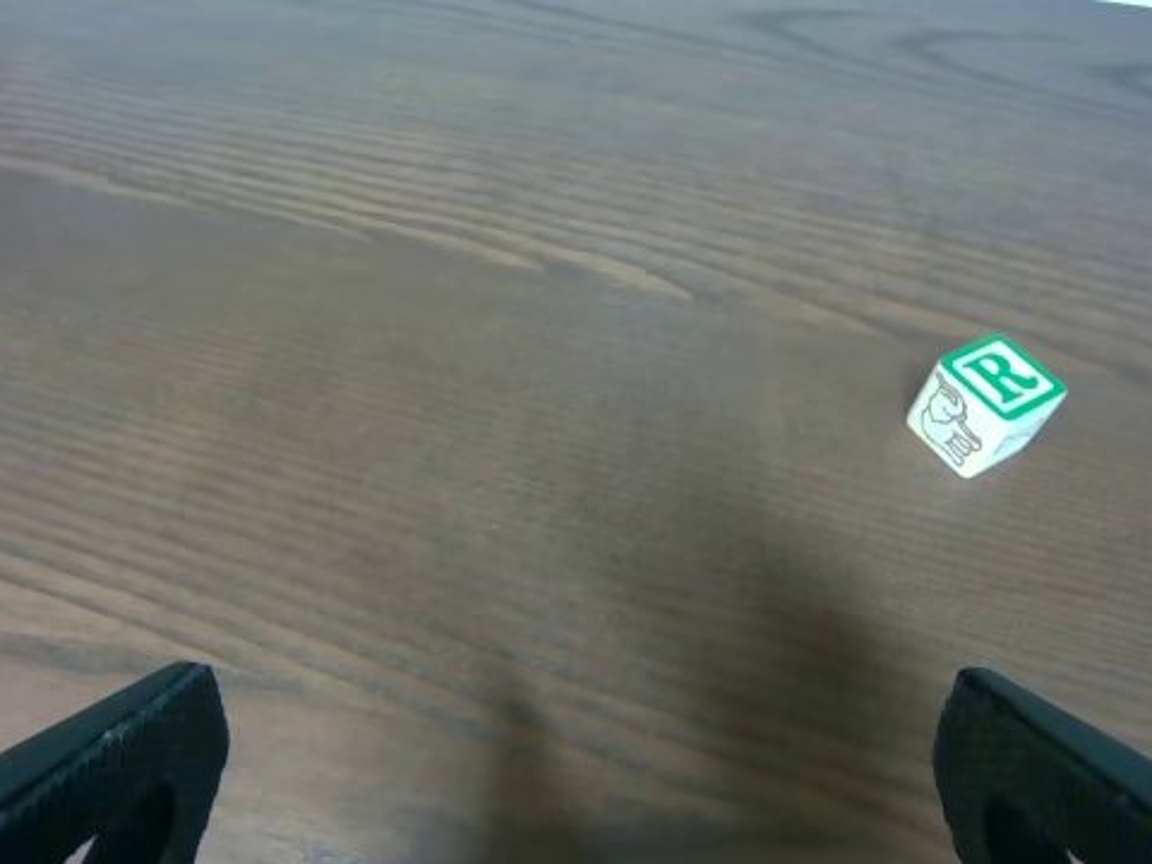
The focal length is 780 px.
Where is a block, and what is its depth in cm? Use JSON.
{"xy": [992, 394], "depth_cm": 23.9}
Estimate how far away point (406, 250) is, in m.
0.318
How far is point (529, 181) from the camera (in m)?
0.350
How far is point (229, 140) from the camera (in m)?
0.362
